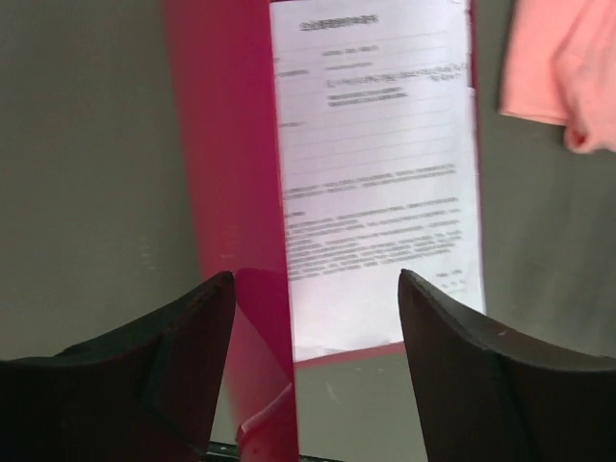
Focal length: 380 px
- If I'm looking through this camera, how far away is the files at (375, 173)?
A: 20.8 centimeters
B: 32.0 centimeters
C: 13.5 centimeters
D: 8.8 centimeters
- B
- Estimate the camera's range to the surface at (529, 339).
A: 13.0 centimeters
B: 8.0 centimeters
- B
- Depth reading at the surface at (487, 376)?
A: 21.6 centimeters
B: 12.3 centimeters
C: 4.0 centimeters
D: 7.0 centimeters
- D
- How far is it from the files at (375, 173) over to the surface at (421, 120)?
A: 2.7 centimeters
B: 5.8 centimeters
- B
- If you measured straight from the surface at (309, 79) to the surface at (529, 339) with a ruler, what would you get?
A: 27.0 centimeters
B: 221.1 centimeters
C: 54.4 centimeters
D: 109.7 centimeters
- A
